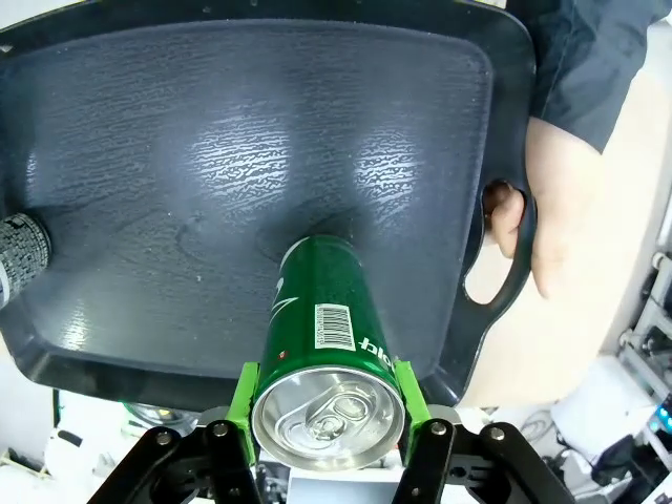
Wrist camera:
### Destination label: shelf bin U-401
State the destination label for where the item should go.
The item should go to shelf bin U-401.

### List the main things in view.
Green can, black tray, gripper, person's hand and arm, partly visible can

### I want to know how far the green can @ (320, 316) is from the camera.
Approximately 130 millimetres

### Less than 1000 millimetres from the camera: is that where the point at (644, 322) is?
No

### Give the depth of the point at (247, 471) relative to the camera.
Approximately 83 millimetres

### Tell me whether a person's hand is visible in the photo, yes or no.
Yes, a person's hand is visible.

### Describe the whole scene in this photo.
A gripper with bright green fingertips holds a green drink can over a large black tray. A person's hand grips the tray's handle on the right, and part of another can is visible at the left edge. Bright, cluttered equipment can be seen in the background.

